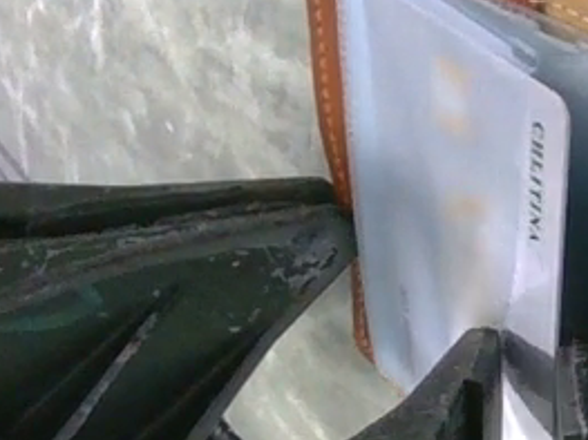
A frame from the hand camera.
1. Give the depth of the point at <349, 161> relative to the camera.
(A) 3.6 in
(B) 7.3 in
B
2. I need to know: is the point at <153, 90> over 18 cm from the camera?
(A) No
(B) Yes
B
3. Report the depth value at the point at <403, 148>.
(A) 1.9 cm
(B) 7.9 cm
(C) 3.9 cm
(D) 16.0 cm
D
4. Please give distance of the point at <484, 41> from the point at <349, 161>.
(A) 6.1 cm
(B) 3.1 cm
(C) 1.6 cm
A
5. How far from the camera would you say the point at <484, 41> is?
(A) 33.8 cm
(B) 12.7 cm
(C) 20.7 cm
B
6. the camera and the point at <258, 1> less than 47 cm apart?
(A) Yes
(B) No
A
